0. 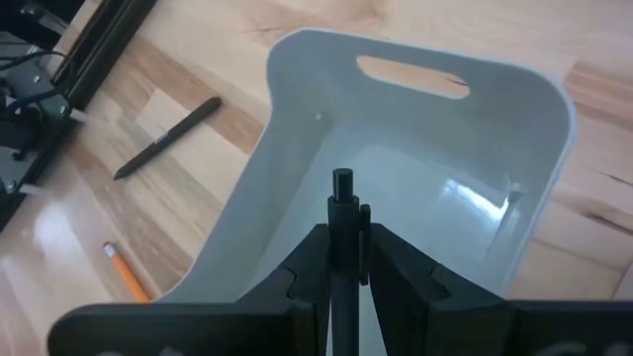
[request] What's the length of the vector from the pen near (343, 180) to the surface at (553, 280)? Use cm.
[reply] 13
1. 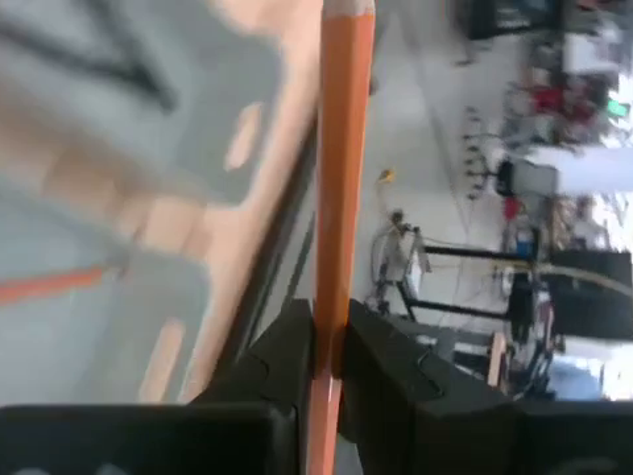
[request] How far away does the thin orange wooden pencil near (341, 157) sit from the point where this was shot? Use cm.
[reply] 7
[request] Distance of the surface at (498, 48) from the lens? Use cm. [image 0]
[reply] 20
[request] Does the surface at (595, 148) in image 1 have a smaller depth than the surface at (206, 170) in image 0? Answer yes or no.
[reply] no
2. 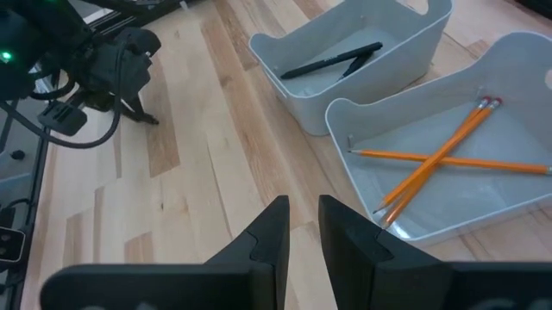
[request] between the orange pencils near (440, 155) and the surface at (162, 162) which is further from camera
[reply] surface at (162, 162)
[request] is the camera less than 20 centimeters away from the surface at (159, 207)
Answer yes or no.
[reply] no
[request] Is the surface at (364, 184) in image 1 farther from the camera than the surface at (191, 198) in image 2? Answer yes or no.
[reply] yes
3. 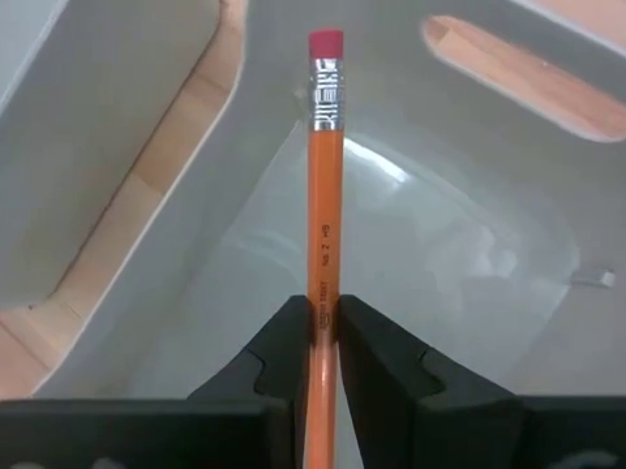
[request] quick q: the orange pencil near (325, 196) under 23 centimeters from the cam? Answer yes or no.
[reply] yes
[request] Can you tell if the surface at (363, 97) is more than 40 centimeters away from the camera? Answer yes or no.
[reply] no
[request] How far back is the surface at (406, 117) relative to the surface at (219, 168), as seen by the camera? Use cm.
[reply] 2
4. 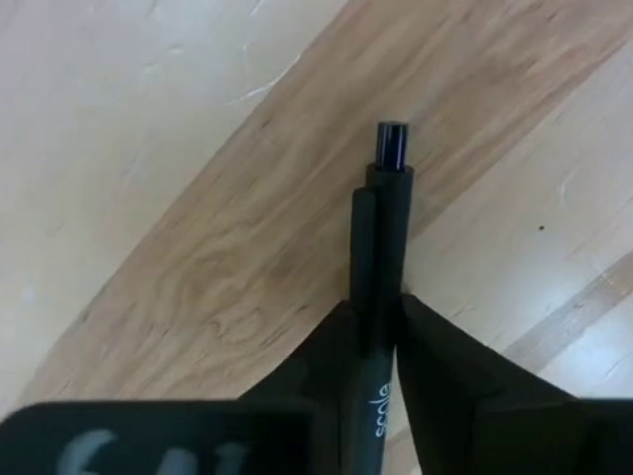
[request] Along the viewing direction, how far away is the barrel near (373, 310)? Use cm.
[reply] 10
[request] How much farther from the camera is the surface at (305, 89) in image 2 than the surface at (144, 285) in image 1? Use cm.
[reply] 8
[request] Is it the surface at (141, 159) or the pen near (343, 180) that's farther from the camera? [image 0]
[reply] surface at (141, 159)
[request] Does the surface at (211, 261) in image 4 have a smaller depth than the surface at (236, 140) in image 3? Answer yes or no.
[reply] yes
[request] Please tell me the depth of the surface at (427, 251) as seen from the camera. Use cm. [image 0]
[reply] 18
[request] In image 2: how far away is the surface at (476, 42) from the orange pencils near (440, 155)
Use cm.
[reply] 18
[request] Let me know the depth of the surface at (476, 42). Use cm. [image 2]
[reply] 35
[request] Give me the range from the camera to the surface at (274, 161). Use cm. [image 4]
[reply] 9
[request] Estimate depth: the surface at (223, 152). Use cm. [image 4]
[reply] 9
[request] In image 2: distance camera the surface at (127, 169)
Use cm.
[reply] 40
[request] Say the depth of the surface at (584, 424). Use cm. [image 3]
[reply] 4
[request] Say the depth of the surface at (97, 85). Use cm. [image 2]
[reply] 35
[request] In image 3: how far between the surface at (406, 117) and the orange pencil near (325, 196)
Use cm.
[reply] 8
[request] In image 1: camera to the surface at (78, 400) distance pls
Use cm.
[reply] 28
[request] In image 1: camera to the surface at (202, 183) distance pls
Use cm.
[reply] 32
